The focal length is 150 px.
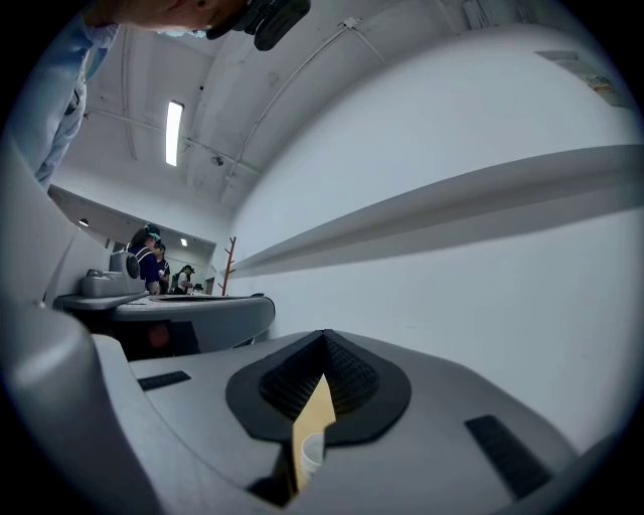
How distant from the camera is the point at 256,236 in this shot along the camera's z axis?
4.605 ft

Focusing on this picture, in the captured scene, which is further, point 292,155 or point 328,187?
point 292,155

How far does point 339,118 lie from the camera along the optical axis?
0.924m

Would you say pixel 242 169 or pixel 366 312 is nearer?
pixel 366 312

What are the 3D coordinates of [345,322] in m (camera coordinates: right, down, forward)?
(0.101, 0.305, 0.660)

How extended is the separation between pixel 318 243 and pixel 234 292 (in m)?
1.820

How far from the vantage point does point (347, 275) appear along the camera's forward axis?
725 millimetres

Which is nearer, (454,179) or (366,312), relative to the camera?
(454,179)

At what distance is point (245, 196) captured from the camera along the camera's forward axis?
8.901 feet

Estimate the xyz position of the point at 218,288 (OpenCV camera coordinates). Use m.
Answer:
(-2.069, 0.638, 2.628)

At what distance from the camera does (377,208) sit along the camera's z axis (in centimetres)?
54.2

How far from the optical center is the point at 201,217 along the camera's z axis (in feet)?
9.394

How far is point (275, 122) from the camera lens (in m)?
1.511

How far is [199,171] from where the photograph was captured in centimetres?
241.4

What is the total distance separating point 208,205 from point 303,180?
130.77 inches

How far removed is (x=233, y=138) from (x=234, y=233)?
1572mm

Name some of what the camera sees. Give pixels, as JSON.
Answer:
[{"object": "cup", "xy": [312, 452]}]

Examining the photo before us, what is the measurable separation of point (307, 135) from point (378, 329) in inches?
67.68
